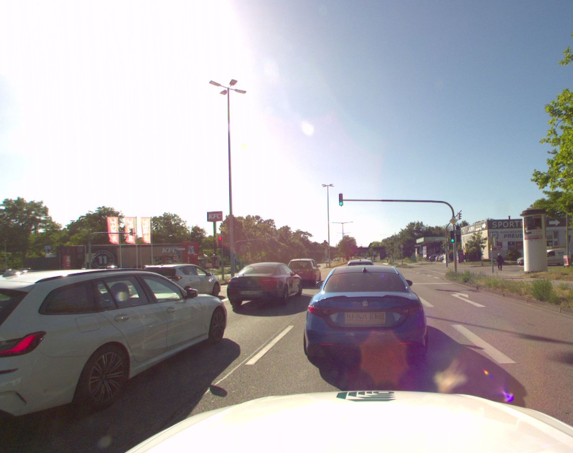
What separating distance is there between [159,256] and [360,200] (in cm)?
6361

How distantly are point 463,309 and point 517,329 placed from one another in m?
2.78

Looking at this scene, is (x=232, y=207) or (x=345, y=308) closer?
(x=345, y=308)

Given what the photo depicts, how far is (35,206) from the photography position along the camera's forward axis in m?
92.6

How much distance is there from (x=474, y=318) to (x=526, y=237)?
1598 cm

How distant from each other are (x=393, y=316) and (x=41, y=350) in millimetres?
3659

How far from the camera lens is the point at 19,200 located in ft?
307

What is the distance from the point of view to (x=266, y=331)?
7.64m

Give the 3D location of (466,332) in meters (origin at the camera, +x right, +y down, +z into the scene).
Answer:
(3.67, 2.10, 6.46)

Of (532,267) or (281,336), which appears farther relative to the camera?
(532,267)

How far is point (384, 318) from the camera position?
4454mm

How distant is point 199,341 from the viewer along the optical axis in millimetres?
6104

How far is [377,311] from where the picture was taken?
455cm

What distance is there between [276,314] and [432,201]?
17479 mm

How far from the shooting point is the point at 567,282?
42.0 ft

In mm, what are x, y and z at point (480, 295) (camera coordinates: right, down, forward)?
(7826, 2686, 12788)

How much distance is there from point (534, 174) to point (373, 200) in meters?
11.7

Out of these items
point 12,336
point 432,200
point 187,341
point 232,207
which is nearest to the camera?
point 12,336

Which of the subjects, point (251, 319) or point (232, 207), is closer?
point (251, 319)

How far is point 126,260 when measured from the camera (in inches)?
3031

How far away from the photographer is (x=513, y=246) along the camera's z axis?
4837 centimetres

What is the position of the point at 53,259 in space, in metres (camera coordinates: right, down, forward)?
(-39.37, 6.09, 71.91)

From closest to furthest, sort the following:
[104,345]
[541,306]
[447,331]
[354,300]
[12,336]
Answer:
[12,336] < [104,345] < [354,300] < [447,331] < [541,306]
